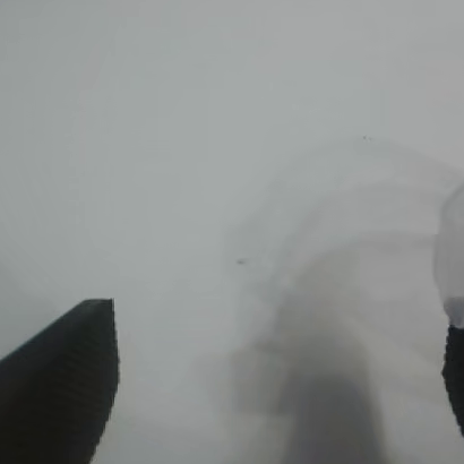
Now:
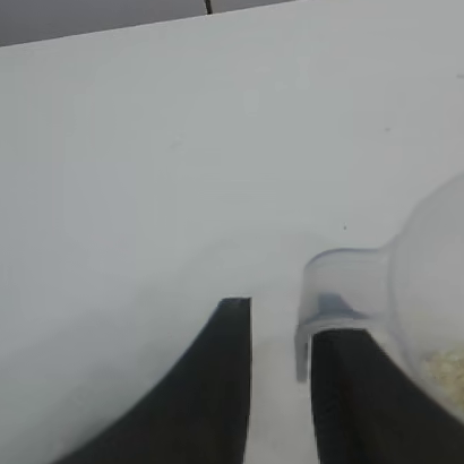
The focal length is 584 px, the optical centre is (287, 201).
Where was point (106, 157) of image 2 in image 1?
[135, 80]
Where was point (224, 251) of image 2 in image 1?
[250, 164]
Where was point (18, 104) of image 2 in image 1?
[49, 32]
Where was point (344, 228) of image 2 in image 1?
[369, 140]
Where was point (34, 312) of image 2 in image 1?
[70, 220]
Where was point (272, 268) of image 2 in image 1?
[297, 179]
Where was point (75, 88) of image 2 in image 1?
[103, 16]
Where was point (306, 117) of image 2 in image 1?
[332, 37]
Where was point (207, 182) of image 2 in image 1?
[234, 101]
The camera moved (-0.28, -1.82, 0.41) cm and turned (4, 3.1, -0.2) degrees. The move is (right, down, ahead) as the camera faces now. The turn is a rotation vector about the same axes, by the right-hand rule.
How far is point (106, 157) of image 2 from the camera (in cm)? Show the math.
Match in image 1: (135, 80)
Lens distortion: small
With the camera's turn undone = (135, 80) rotated by (-4, -3.1, 0.2) degrees = (103, 120)
Shift in y = 120 - 157 = -37 px
Pixels from centre = 120 - 201 = -81 px
Depth = (focal length × move down - pixels from centre × move ahead) / shift = (584 × (-1.82) - (-81) × 0.41) / (-37) = (-1062.88 - (-33.21)) / (-37) = -1029.67 / (-37) = 27.8 cm
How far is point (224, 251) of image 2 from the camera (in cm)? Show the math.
Match in image 1: (250, 164)
Lens distortion: small
With the camera's turn undone = (250, 164) rotated by (-4, -3.1, 0.2) degrees = (218, 205)
Shift in y = 205 - 251 = -46 px
Pixels from centre = 205 - 201 = 4 px
Depth = (focal length × move down - pixels from centre × move ahead) / shift = (584 × (-1.82) - 4 × 0.41) / (-46) = (-1062.88 - 1.64) / (-46) = -1064.52 / (-46) = 23.1 cm
